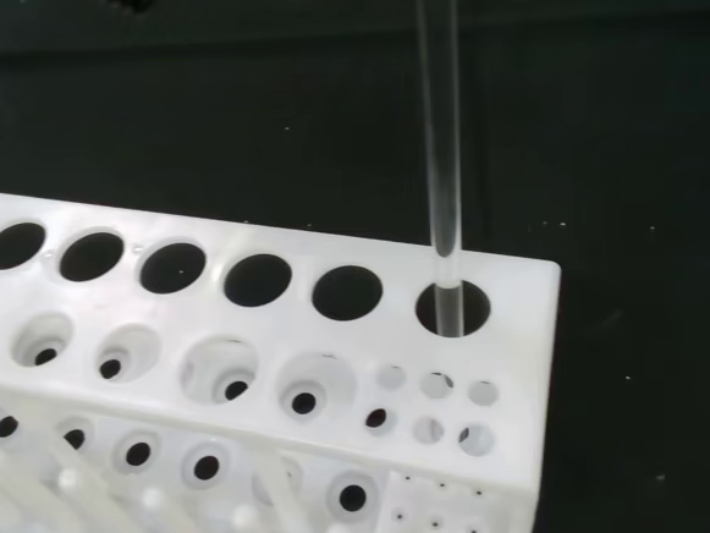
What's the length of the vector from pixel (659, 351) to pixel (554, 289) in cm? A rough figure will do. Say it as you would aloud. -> Ten centimetres.
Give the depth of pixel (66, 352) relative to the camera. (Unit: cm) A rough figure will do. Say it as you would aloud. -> Twenty-two centimetres.
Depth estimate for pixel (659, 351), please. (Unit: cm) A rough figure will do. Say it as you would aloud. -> Twenty-nine centimetres.
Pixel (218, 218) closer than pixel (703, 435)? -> No.
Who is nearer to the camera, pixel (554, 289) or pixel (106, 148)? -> Pixel (554, 289).
